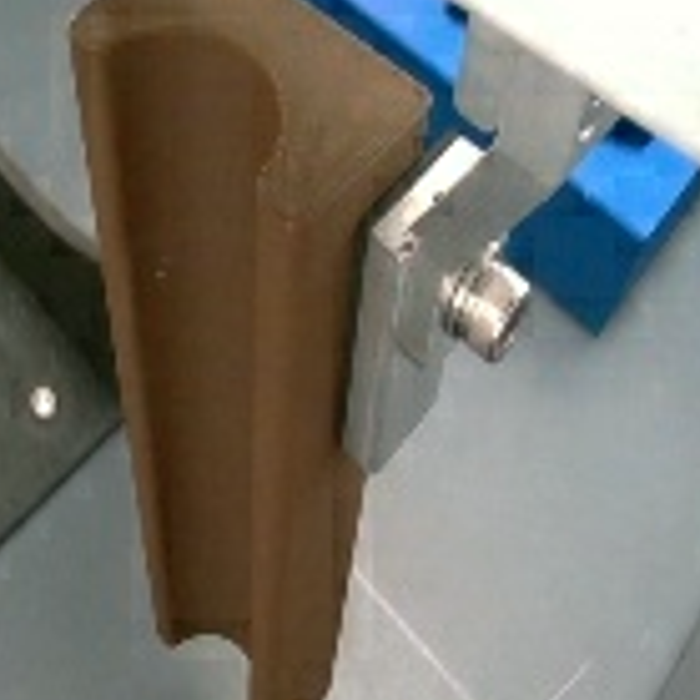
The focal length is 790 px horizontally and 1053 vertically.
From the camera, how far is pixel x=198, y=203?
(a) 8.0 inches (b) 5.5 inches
(b) 5.5 inches
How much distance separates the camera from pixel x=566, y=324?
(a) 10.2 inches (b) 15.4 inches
(b) 15.4 inches
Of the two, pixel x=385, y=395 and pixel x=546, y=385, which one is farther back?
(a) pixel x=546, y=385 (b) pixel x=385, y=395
(a) pixel x=546, y=385
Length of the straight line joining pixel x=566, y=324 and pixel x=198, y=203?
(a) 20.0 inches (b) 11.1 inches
(b) 11.1 inches
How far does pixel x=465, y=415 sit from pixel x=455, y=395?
0.3 inches
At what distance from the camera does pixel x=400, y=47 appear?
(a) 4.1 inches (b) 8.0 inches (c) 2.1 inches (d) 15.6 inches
(d) 15.6 inches
